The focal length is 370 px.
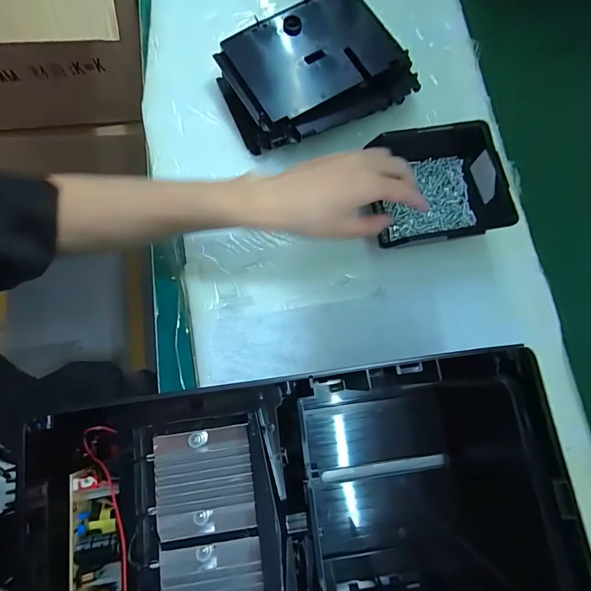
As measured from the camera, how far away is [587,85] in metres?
0.646

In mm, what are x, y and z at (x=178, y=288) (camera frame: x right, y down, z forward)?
(-129, -7, 405)

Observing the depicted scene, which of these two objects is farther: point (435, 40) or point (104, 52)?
point (104, 52)

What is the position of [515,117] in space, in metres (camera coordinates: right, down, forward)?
(0.424, -0.344, 0.706)

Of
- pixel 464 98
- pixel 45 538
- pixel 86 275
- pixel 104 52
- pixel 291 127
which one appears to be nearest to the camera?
pixel 45 538

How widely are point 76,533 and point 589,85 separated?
94.2cm

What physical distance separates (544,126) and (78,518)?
0.907 m

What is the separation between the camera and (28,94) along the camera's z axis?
0.684 m

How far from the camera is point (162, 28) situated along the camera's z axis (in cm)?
47.9

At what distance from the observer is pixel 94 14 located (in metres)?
0.434

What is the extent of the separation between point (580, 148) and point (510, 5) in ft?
0.992

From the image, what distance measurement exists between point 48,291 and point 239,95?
750 millimetres

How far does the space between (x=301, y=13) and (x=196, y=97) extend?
15.7cm

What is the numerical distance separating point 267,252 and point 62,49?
528 mm

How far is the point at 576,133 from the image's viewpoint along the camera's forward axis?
0.692 metres

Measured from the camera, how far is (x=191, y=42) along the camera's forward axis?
1.540 feet

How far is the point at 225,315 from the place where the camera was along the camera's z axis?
39.5cm

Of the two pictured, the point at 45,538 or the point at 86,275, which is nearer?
the point at 45,538

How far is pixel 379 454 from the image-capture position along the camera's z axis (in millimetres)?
358

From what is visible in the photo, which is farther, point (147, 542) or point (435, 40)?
point (435, 40)

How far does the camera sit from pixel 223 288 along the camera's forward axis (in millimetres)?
401

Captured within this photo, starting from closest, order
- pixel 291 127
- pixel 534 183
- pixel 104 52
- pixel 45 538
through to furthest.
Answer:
pixel 45 538, pixel 291 127, pixel 104 52, pixel 534 183

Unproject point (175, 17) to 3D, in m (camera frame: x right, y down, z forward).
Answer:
(-0.158, -0.368, 0.484)
